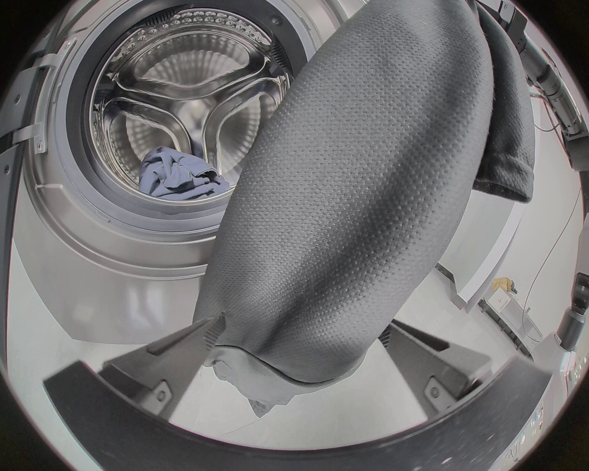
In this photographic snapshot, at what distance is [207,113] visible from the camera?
0.304 m

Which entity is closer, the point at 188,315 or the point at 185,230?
the point at 185,230

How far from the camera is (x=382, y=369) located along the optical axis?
1.265ft

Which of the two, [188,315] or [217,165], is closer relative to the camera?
[188,315]

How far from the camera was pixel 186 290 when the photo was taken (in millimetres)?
214

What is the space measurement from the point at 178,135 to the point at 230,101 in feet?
0.516

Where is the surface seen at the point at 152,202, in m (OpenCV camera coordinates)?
(-0.202, -0.047, 0.180)

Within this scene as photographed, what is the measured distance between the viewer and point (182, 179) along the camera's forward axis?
254mm

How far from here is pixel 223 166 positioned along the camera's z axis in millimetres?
403

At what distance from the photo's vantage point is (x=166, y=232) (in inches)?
6.28

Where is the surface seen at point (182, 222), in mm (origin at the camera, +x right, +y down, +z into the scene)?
(-135, -15, 169)

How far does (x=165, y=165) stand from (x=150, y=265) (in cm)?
19.7

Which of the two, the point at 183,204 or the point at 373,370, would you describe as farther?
the point at 373,370

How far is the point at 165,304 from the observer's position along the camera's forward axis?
0.674ft

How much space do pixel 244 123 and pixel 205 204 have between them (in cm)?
30.4

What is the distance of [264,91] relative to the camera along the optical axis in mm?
354

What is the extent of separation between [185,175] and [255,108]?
285 mm
